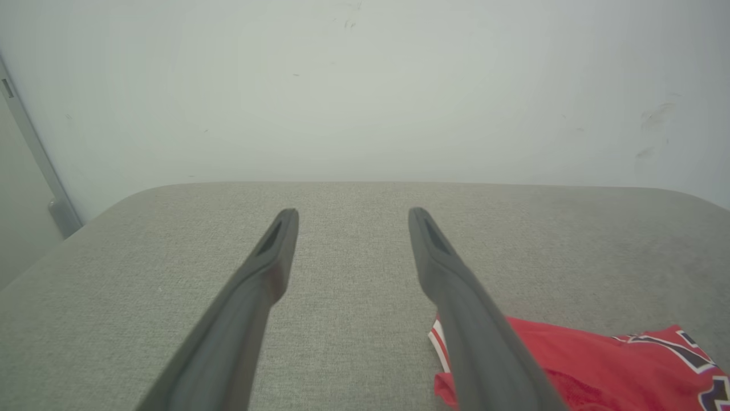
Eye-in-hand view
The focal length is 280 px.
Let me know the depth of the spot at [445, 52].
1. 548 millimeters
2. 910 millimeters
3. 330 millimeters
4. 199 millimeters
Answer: 1. 548 millimeters
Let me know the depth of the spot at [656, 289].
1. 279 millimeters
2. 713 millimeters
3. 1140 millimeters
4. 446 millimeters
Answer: 1. 279 millimeters
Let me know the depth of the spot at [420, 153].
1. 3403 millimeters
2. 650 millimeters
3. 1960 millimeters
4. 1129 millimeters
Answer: 2. 650 millimeters
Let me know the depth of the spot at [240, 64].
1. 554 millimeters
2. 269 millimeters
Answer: 1. 554 millimeters
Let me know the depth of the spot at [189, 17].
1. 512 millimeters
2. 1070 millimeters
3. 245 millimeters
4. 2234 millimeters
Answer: 1. 512 millimeters
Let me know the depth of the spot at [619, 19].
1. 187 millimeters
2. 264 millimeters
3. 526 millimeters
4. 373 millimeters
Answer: 3. 526 millimeters
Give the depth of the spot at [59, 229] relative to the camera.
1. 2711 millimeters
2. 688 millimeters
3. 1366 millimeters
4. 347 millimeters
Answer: 2. 688 millimeters
